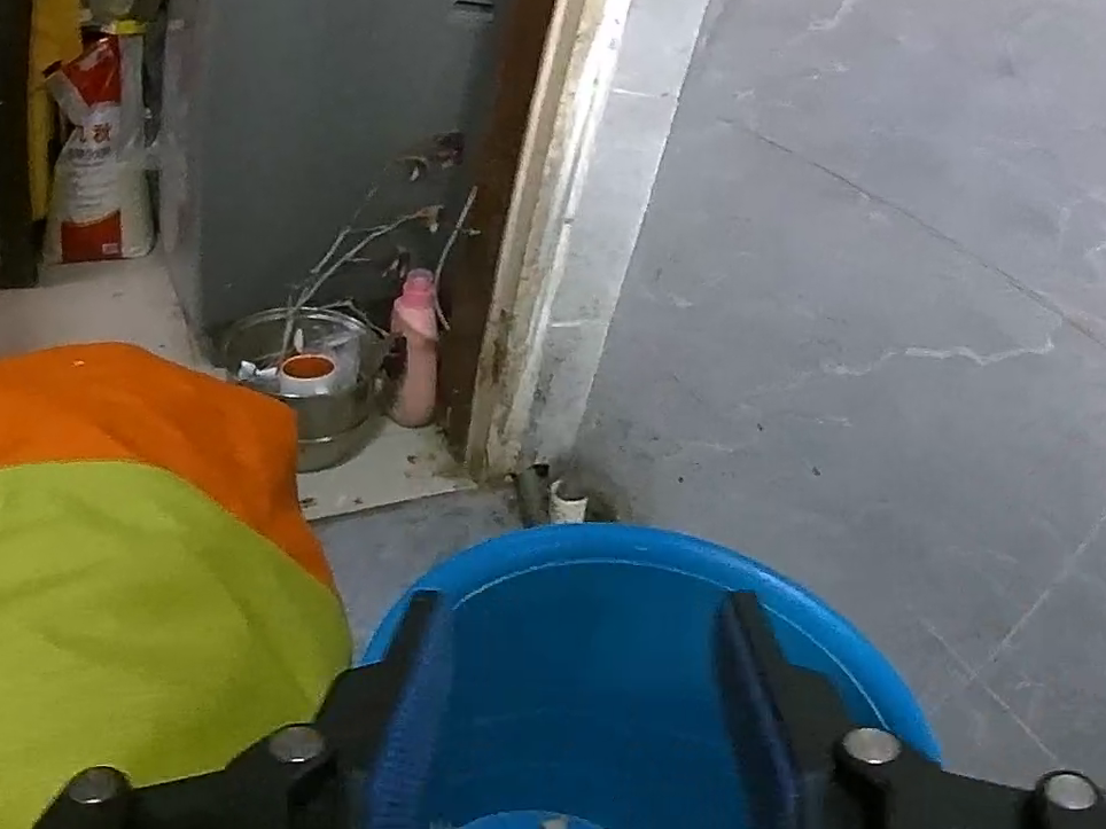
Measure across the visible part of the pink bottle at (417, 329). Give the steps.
True size ≈ 23.6 cm
Endpoints: (417, 268), (417, 427)
Apparent size = 427 − 268 = 159 px
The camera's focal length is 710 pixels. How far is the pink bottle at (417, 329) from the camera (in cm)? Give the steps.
Distance = focal length × true size / apparent size = 710 × 23.6 / 159 = 105.4 cm
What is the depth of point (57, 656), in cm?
12.9
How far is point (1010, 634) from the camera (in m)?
0.498
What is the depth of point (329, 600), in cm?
24.6
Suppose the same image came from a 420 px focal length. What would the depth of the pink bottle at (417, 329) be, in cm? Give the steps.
Distance = focal length × true size / apparent size = 420 × 23.6 / 159 = 62.3 cm
